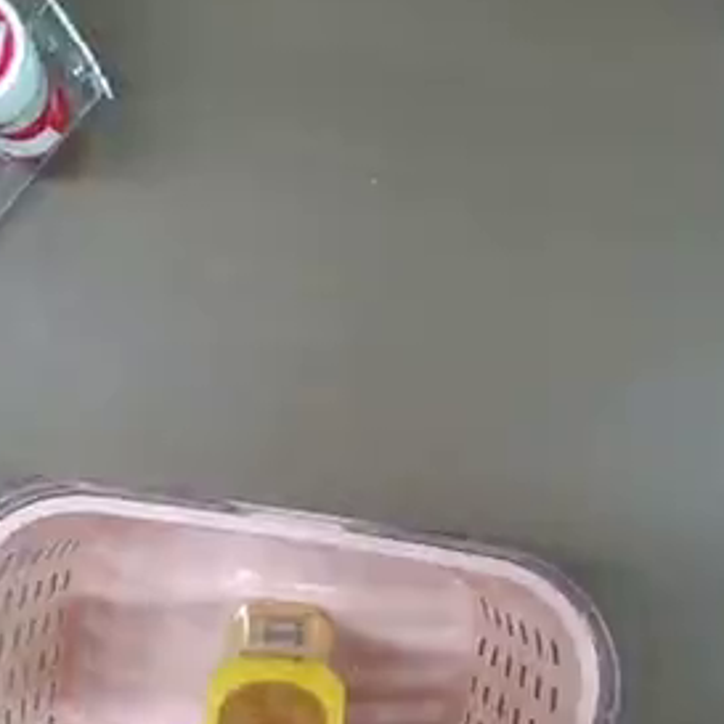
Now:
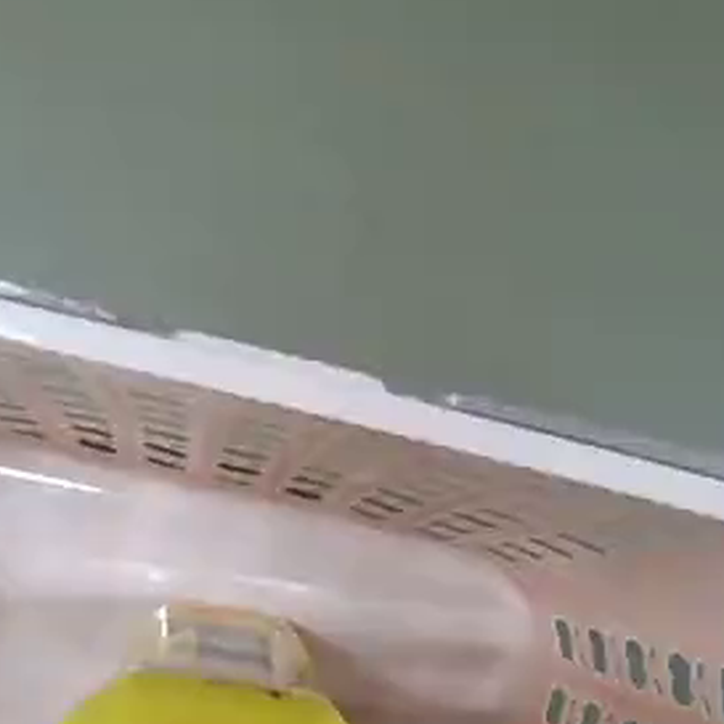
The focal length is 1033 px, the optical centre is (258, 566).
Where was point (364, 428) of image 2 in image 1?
[334, 544]
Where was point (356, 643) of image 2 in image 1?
[367, 616]
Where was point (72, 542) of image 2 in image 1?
[200, 570]
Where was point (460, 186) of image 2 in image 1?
[410, 342]
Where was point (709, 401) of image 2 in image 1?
[573, 456]
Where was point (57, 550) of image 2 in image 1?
[191, 575]
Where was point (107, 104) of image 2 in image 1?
[199, 315]
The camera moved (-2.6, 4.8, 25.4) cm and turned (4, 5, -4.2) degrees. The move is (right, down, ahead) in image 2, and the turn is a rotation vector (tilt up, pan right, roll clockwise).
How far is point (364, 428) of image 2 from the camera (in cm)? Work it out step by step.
Same point in image 1: (334, 544)
Lens distortion: small
With the camera's turn undone = (334, 544) rotated by (-4, -5, 4.2) degrees = (243, 618)
Shift in y = 618 - 428 = 190 px
Pixels from centre = 618 - 566 = 52 px
Depth = (focal length * move down - pixels from centre * move ahead) / shift = (1033 * 4.8 - 52 * 25.4) / 190 = (4958.4 - 1320.8) / 190 = 3637.6 / 190 = 19.1 cm
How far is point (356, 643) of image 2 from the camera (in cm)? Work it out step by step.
Same point in image 1: (367, 616)
Lens distortion: small
With the camera's turn undone = (367, 616) rotated by (-4, -5, 4.2) degrees = (270, 693)
Shift in x = 270 - 356 = -86 px
Pixels from centre = 270 - 258 = 12 px
Depth = (focal length * move right - pixels from centre * move ahead) / shift = (1033 * (-2.6) - 12 * 25.4) / (-86) = (-2685.8 - 304.8) / (-86) = -2990.6 / (-86) = 34.8 cm
